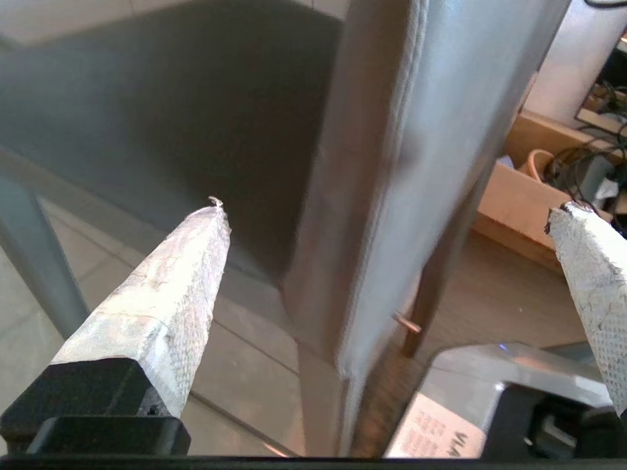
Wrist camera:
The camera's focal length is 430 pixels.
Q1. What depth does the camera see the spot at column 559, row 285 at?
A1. It's 37.5 inches away.

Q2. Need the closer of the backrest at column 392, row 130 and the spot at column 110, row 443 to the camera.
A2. That's the spot at column 110, row 443.

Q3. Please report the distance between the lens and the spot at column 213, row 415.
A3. 29.8 inches, roughly.

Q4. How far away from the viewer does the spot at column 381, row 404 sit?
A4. The camera is 31.2 inches from the spot at column 381, row 404.

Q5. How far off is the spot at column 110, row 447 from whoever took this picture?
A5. 2.7 inches, roughly.

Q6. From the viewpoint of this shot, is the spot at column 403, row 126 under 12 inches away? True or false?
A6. True.

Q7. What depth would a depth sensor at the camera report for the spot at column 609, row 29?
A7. Roughly 35.9 inches.

